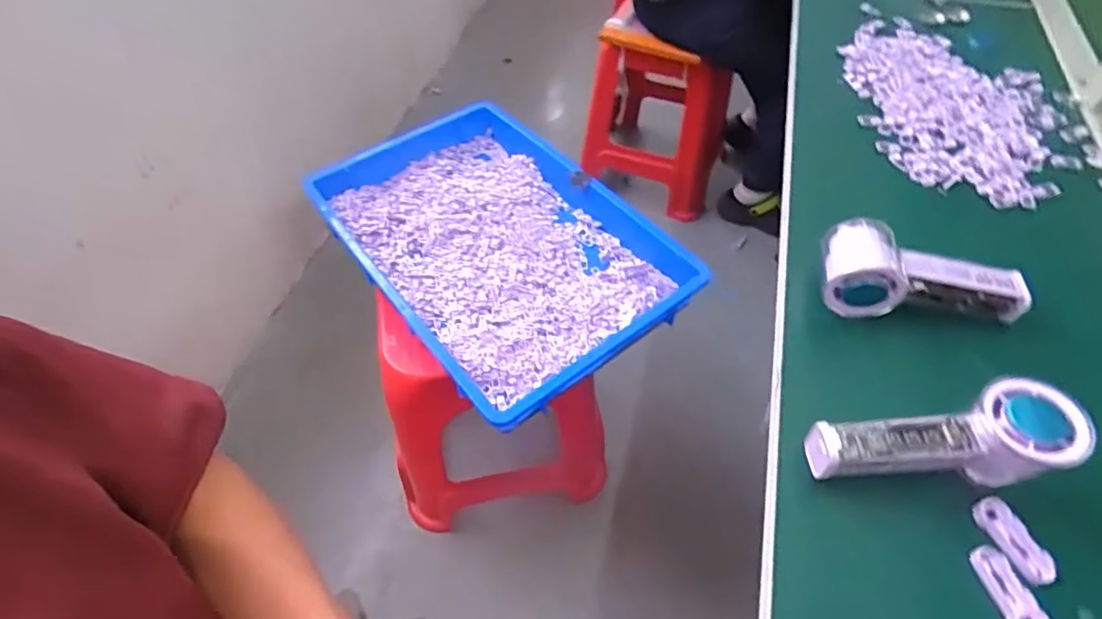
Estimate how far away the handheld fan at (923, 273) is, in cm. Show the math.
Opposite edges: (821, 283), (1030, 291)
Actual size ≈ 16.9 cm
Apparent size = √((1030 - 821)² + (291 - 283)²) = 209 px
Focal length ≈ 560 px
Depth = focal length × actual size / apparent size = 560 × 16.9 / 209 = 45.3 cm
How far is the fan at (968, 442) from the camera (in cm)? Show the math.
Opposite edges: (812, 477), (1087, 412)
Actual size ≈ 18.8 cm
Apparent size = √((1087 - 812)² + (477 - 412)²) = 283 px
Depth = focal length × actual size / apparent size = 560 × 18.8 / 283 = 37.2 cm
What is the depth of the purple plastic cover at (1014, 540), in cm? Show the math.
Opposite edges: (979, 500), (1052, 582)
Actual size ≈ 7.0 cm
Apparent size = √((1052 - 979)² + (582 - 500)²) = 110 px
Depth = focal length × actual size / apparent size = 560 × 7.0 / 110 = 35.6 cm
